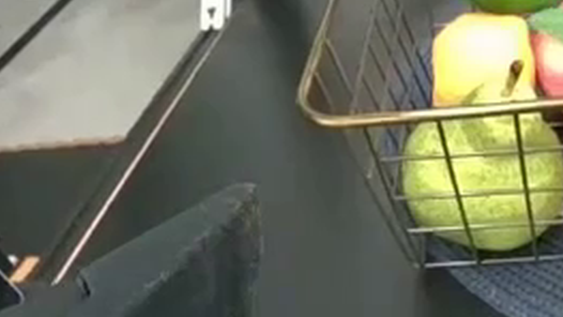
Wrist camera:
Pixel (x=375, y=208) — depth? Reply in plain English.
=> The range from the camera to pixel (x=375, y=208) is 392 mm.
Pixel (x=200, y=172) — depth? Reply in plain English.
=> The range from the camera to pixel (x=200, y=172) is 467 mm.
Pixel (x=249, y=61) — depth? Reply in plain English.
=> The range from the camera to pixel (x=249, y=61) is 555 mm.
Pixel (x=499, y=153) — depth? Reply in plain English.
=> The range from the camera to pixel (x=499, y=153) is 270 mm.
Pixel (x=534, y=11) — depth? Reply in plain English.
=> The range from the camera to pixel (x=534, y=11) is 359 mm.
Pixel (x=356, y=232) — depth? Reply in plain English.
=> The range from the camera to pixel (x=356, y=232) is 385 mm.
